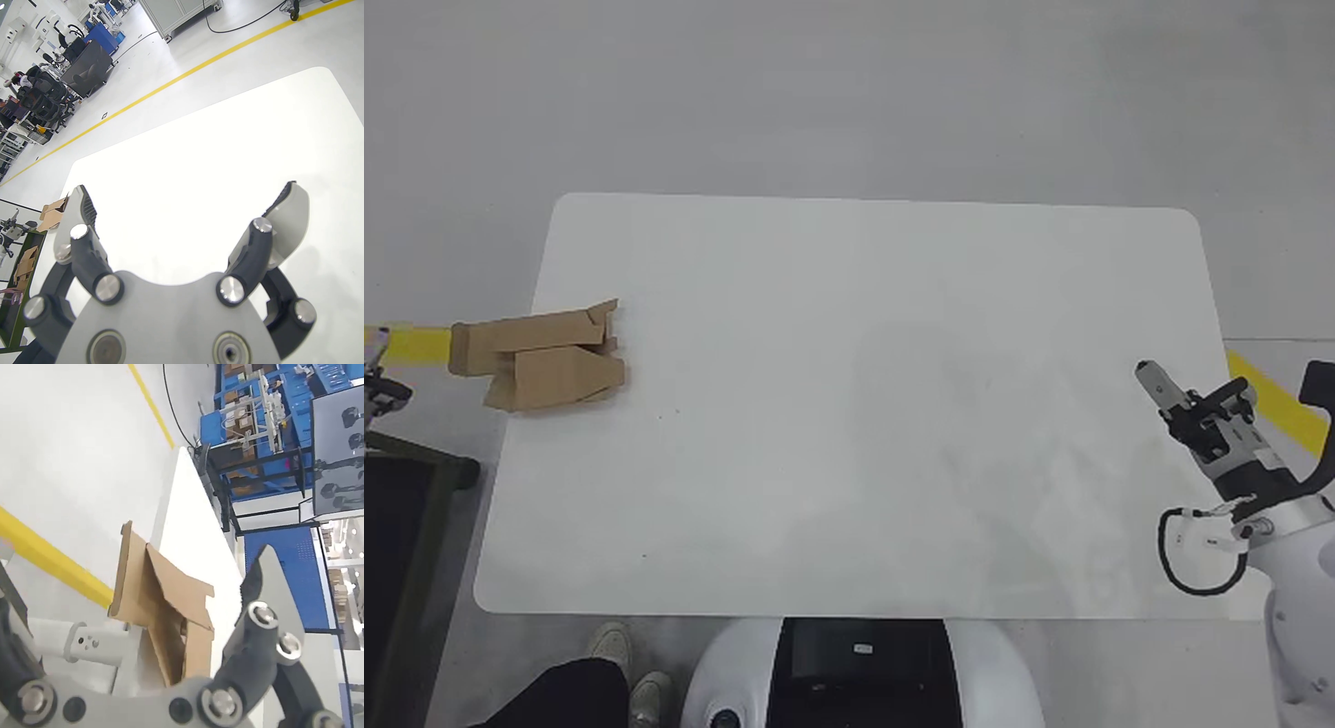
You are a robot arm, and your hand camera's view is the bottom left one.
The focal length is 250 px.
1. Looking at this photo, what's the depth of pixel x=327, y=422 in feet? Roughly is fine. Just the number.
7
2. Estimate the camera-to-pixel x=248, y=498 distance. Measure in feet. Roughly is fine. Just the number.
12
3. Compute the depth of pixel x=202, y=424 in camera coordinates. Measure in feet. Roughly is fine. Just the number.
10
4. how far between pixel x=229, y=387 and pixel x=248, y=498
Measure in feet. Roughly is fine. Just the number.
7
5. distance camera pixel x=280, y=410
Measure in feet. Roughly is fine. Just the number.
9
